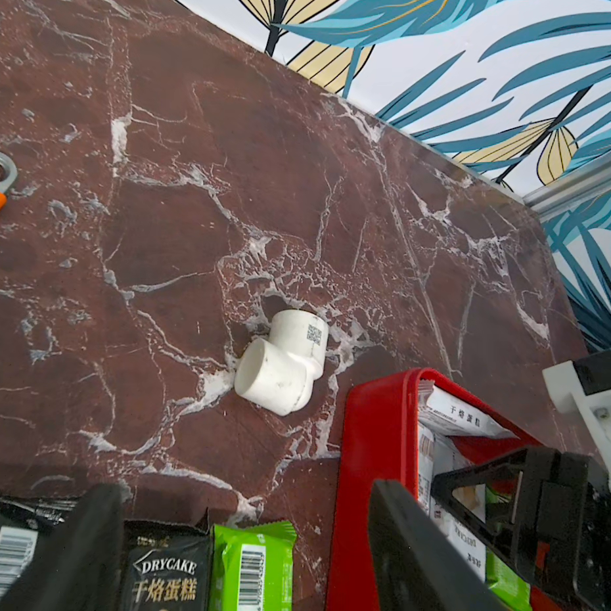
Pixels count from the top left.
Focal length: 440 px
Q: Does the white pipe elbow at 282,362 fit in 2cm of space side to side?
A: no
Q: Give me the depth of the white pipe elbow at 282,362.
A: It's roughly 25.6cm from the lens.
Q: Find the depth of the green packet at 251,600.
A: About 21.4cm.
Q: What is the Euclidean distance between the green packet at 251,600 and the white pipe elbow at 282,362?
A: I'd say 10.9cm.
